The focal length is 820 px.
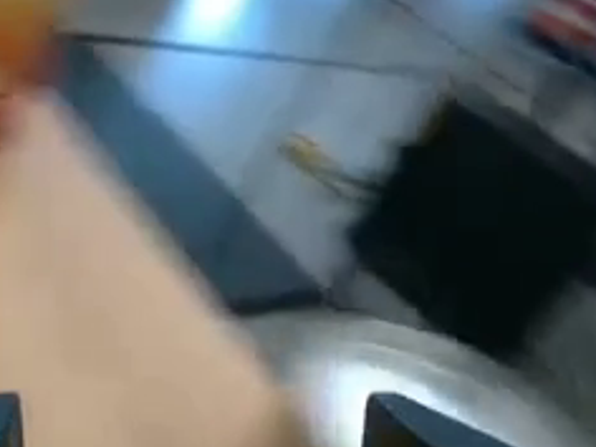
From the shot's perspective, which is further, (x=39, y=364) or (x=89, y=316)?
(x=89, y=316)

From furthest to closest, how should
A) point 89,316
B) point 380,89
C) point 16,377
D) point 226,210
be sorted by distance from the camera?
1. point 380,89
2. point 226,210
3. point 89,316
4. point 16,377

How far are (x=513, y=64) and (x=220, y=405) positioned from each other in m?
3.488

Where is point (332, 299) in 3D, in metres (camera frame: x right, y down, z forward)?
(0.076, 0.193, 2.125)

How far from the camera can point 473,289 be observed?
2.160 meters

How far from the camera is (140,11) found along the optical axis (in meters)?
3.236

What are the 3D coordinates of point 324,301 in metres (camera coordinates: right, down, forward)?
(0.057, 0.198, 2.112)

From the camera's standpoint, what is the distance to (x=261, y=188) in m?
2.460

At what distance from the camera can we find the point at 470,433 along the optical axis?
95mm

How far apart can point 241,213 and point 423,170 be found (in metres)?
0.485

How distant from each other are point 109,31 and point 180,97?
1.448ft

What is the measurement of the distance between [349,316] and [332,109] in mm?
1313

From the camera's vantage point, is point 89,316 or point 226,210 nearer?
point 89,316

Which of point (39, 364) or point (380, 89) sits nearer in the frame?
point (39, 364)

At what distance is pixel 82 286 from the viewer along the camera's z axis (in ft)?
1.039

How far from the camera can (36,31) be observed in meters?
0.335

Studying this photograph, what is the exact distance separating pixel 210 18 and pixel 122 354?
3.341 m

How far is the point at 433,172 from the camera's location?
2177 mm

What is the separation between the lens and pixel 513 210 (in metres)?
2.086

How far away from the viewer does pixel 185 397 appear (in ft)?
0.967

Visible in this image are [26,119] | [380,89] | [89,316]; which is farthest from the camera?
[380,89]

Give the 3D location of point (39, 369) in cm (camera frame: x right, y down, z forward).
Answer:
(-8.8, 5.0, 26.9)

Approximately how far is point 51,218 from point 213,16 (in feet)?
10.922
